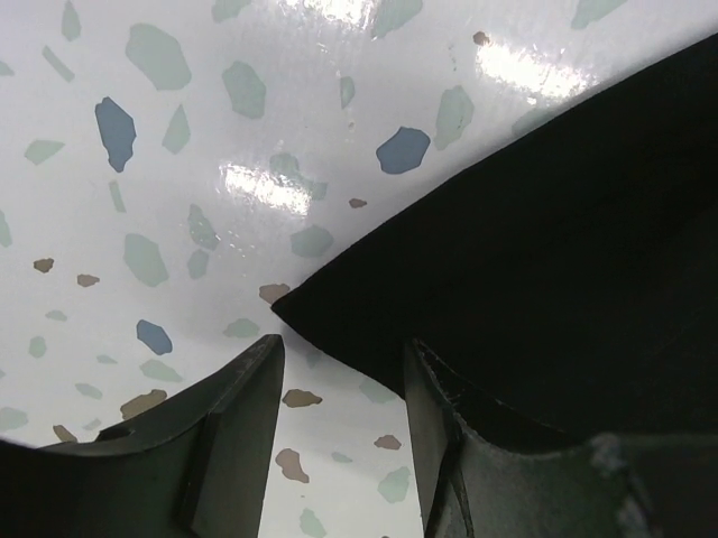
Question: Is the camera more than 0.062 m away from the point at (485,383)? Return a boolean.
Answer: true

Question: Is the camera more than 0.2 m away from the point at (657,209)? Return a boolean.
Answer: false

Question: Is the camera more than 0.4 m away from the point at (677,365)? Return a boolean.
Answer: false

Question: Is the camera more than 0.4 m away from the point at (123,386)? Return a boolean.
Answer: false

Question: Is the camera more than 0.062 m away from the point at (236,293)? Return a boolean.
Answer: true

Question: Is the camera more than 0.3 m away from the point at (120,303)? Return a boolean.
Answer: false

